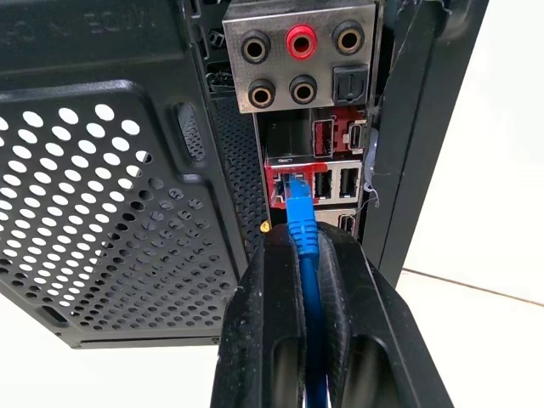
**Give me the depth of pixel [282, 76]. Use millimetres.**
That's 92 millimetres.

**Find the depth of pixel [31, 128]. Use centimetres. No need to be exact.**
It's about 10 centimetres away.

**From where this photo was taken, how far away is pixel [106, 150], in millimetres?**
100 millimetres or so.

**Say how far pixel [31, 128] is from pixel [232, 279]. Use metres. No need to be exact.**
It's about 0.09 metres.

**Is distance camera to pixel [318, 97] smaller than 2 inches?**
No.

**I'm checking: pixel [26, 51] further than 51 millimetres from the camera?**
Yes.

